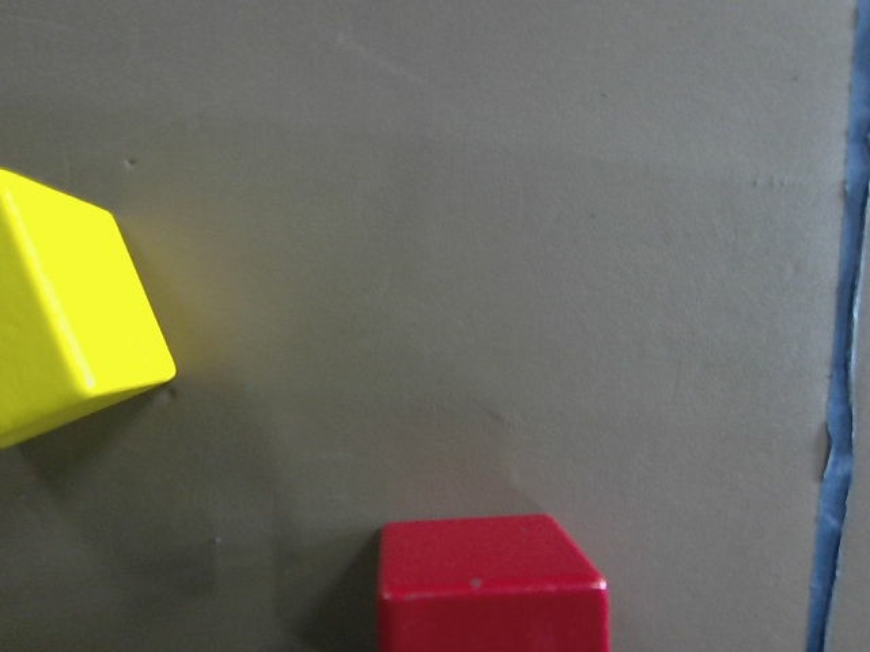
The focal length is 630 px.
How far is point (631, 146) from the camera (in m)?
0.183
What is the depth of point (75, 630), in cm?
17.1
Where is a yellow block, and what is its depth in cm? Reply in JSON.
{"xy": [83, 347], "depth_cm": 12.7}
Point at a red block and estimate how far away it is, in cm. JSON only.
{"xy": [466, 584], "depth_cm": 13.1}
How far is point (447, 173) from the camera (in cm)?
17.9
